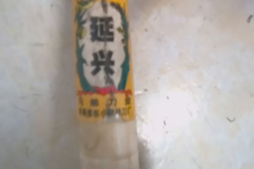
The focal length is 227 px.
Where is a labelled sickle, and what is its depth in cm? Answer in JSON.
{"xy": [104, 37], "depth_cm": 8.0}
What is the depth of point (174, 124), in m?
0.110
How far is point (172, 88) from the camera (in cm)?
10.9
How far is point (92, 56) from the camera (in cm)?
8.0
